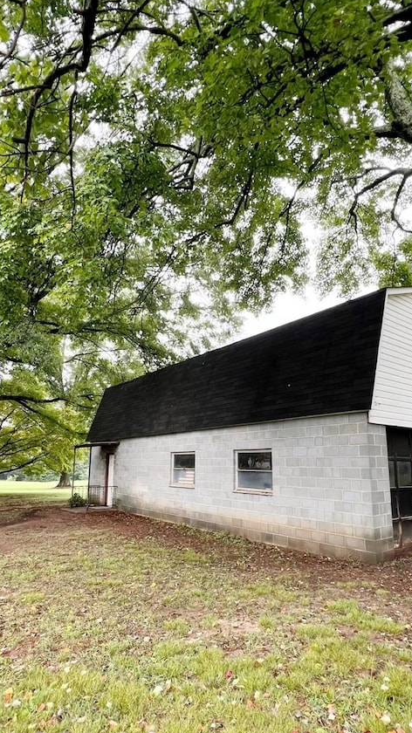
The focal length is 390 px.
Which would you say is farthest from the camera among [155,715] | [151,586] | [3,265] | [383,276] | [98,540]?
[383,276]

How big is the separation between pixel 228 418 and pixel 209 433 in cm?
102

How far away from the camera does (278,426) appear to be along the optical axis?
9.03m

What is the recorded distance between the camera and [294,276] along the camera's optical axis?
1208cm

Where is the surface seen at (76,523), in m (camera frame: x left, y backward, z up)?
(4.15, -12.41, -5.10)

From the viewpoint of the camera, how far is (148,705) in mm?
2930

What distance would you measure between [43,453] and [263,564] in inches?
726

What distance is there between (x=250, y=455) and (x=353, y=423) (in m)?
3.20

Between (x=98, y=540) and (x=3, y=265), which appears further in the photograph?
(x=98, y=540)

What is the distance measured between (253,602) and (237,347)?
25.6 feet

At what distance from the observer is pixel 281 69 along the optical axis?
16.4 ft

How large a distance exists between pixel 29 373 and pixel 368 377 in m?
12.0

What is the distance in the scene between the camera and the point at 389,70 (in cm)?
572

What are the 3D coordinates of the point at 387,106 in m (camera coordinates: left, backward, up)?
(-2.95, -6.45, 4.18)

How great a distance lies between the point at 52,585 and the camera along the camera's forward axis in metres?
5.86

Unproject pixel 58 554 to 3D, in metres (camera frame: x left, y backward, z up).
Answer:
(3.04, -7.93, -3.92)

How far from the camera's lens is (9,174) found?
4647 mm

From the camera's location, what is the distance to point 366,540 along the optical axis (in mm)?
6843

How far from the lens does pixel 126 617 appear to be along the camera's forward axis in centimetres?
469

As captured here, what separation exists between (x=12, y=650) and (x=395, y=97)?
29.5 ft

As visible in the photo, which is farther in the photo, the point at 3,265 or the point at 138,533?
the point at 138,533

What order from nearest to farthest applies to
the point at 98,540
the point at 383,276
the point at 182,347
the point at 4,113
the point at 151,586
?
the point at 4,113 → the point at 151,586 → the point at 98,540 → the point at 383,276 → the point at 182,347

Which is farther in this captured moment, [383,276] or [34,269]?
[383,276]
